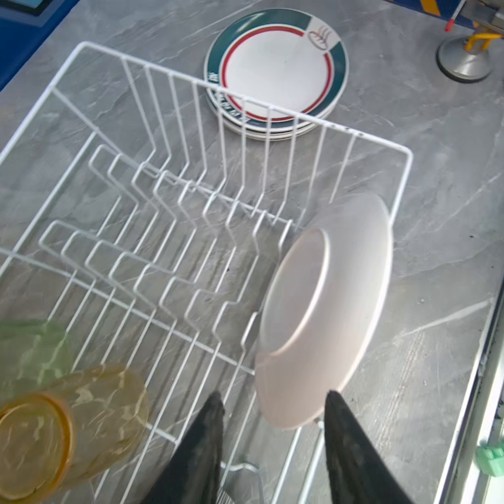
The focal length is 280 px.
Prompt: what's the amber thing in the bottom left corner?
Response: a see-through cup

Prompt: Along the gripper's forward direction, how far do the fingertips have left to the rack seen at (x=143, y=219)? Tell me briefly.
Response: Around 0.267m forward.

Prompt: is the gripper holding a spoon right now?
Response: No, there's no spoon between the gripper fingers.

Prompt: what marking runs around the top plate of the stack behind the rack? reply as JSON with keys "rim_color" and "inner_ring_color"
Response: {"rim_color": "dark green", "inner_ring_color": "red"}

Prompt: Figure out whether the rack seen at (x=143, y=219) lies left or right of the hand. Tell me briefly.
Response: Hmm, left.

